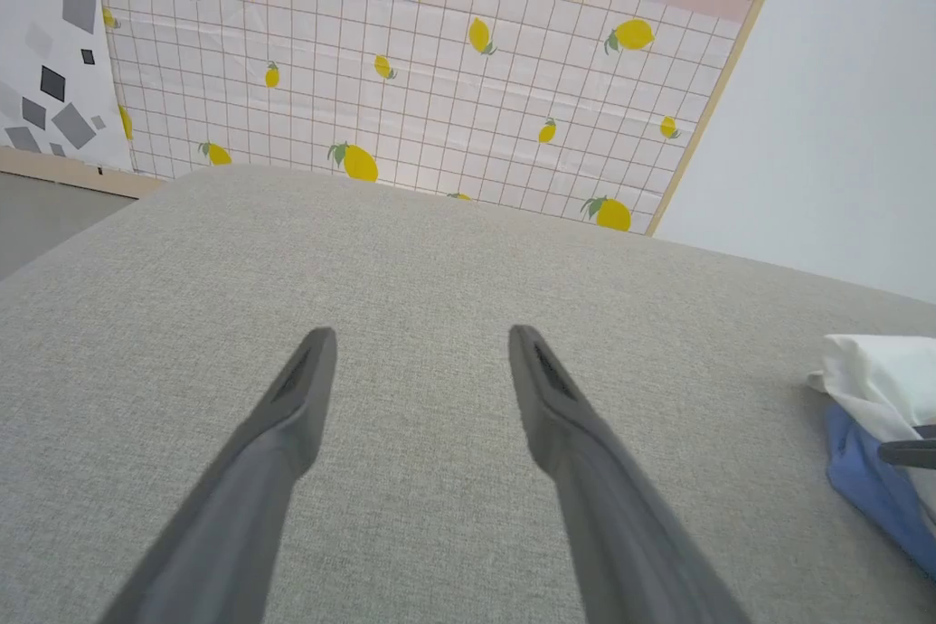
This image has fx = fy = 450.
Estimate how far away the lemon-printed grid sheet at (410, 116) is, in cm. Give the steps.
Actual size ≈ 128.0 cm
Opposite edges: (123, 116), (700, 116)
Size in the image = 700 − 123 = 577 px
Depth = focal length × actual size ÷ size in the image = 450 × 128.0 ÷ 577 = 99.8 cm
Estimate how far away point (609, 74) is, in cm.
86.0
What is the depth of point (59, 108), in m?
1.043
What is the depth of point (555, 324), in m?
0.329
